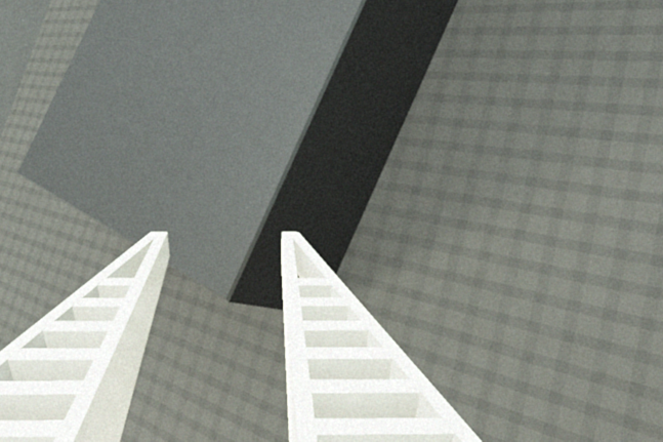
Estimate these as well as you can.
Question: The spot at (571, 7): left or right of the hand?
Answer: right

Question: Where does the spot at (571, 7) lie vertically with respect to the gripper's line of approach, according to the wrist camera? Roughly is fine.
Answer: 5 cm up

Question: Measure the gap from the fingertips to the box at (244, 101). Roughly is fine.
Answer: approximately 5 cm

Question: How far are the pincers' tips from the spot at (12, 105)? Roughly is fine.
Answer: approximately 27 cm

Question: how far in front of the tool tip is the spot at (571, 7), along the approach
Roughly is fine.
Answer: approximately 8 cm

